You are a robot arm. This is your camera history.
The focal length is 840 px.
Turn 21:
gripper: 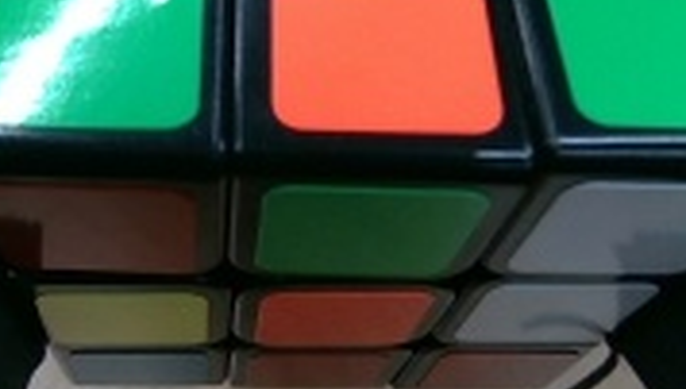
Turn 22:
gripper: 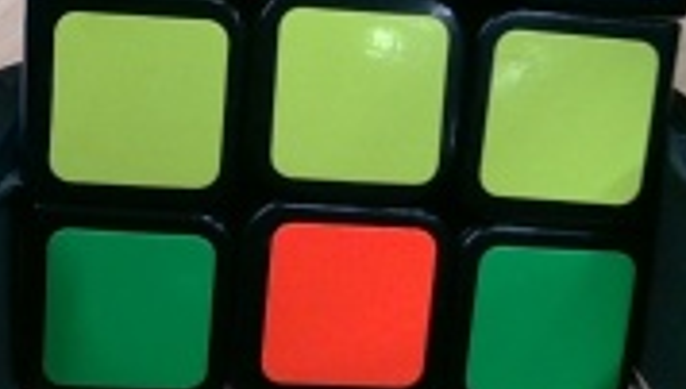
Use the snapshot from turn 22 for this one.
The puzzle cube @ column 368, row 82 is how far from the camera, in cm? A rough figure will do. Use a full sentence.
From the lens, the puzzle cube @ column 368, row 82 is about 8 centimeters away.
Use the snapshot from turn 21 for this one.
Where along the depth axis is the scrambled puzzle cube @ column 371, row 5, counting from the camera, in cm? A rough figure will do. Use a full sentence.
The camera is separated from the scrambled puzzle cube @ column 371, row 5 by 7 centimeters.
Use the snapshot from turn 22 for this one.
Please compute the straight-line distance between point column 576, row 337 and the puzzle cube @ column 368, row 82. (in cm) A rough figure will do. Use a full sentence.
The Euclidean distance from point column 576, row 337 to the puzzle cube @ column 368, row 82 measures 3 centimeters.
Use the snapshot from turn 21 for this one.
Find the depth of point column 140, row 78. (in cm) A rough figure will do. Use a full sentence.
The camera is separated from point column 140, row 78 by 6 centimeters.
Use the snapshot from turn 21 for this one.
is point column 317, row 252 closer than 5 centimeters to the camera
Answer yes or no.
no
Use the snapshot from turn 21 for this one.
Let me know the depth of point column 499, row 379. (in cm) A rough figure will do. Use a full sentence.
The distance between the lens and point column 499, row 379 is 11 centimeters.
